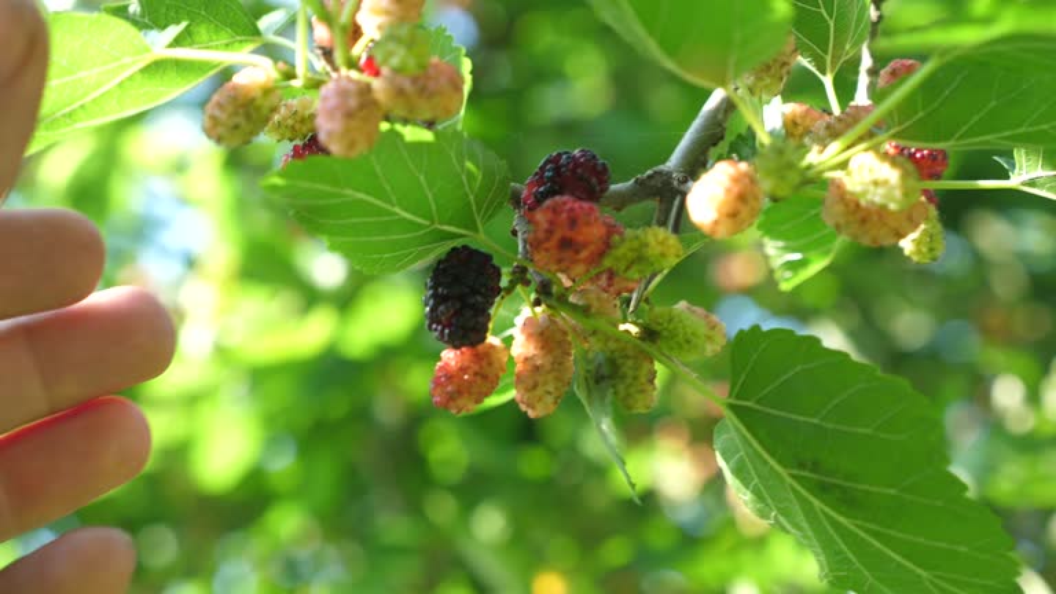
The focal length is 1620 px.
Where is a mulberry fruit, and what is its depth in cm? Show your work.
Pixel: (869, 217)
Edge pixels: (822, 208), (919, 226)
Size in the image = sqrt((919 - 822)^2 + (226 - 208)^2) = 99 px
Actual size ≈ 1.7 cm
Depth = focal length * actual size / size in the image = 1620 * 1.7 / 99 = 27.8 cm
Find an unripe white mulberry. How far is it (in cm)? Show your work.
Pixel: (541, 363)
Edge pixels: (541, 415), (542, 314)
Size in the image = sqrt((542 - 541)^2 + (415 - 314)^2) = 101 px
Actual size ≈ 1.9 cm
Depth = focal length * actual size / size in the image = 1620 * 1.9 / 101 = 30.5 cm
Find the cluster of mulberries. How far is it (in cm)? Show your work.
Pixel: (851, 191)
Edge pixels: (700, 180), (939, 178)
Size in the image = sqrt((939 - 700)^2 + (180 - 178)^2) = 239 px
Actual size ≈ 4.1 cm
Depth = focal length * actual size / size in the image = 1620 * 4.1 / 239 = 27.8 cm
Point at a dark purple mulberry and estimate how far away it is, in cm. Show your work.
Pixel: (462, 297)
Edge pixels: (451, 345), (472, 248)
Size in the image = sqrt((472 - 451)^2 + (345 - 248)^2) = 99 px
Actual size ≈ 1.9 cm
Depth = focal length * actual size / size in the image = 1620 * 1.9 / 99 = 31.1 cm
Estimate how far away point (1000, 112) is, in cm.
28.9
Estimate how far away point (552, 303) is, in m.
0.31
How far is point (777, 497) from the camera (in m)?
0.31
